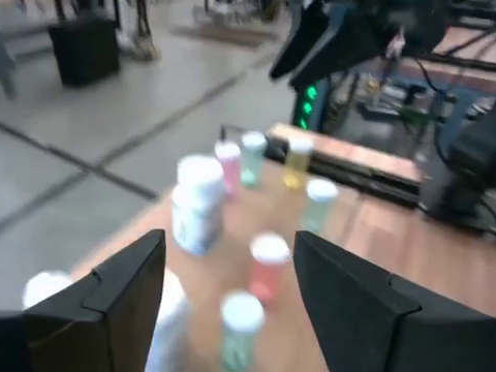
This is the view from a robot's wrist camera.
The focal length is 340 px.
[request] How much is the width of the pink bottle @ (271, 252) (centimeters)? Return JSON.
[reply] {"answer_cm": 2.4}
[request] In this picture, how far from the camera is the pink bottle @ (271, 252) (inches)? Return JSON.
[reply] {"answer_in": 9.8}
